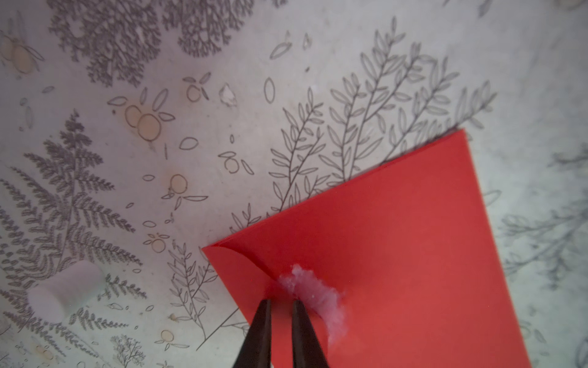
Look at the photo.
left-right and up-down from the gripper's centerline to the white cap seen at (x=66, y=290):
101 millimeters to the left and 8 millimeters up
